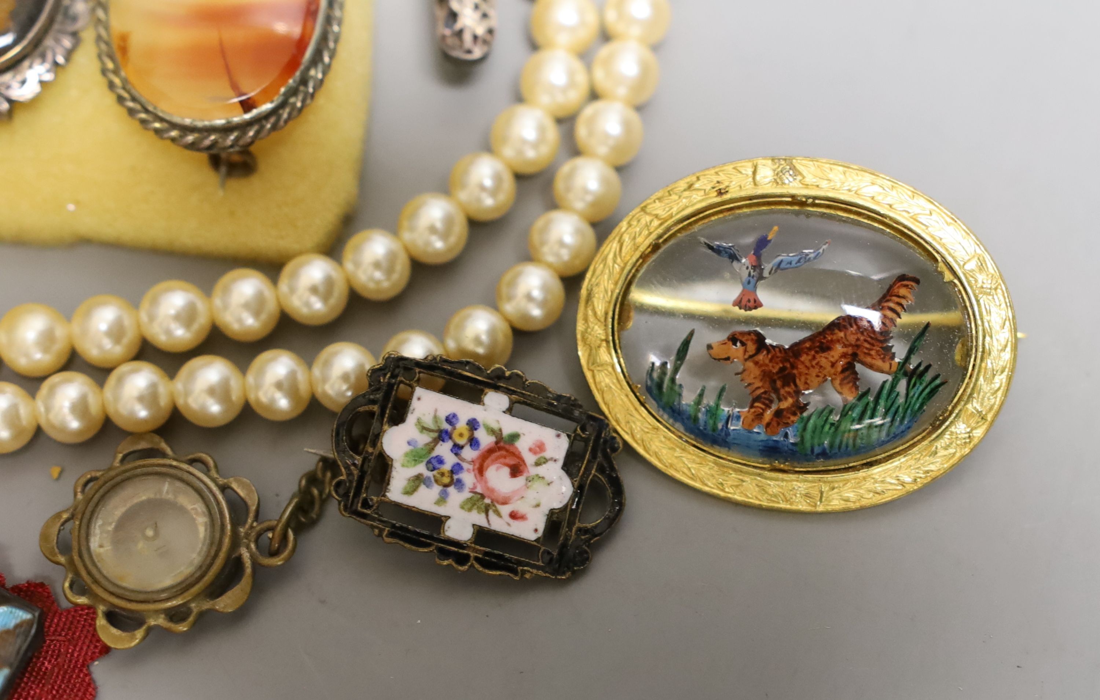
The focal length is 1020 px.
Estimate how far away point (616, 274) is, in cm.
10.7
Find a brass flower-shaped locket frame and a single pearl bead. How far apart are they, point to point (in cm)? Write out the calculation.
Brass flower-shaped locket frame: at (200, 581), depth ~ 10.1 cm
Single pearl bead: at (175, 316), depth ~ 10.7 cm
Offset in the image plane ~ 2.7 cm
Depth offset = 10.7 - 10.1 = 0.6 cm
Straight-line distance = sqrt(offset in the image plane**2 + depth offset**2) = sqrt(2.7**2 + 0.6**2) = 2.8 cm
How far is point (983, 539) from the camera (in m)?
0.11
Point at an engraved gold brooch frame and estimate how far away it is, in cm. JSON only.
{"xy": [812, 200], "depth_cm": 10.7}
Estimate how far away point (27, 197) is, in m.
0.11
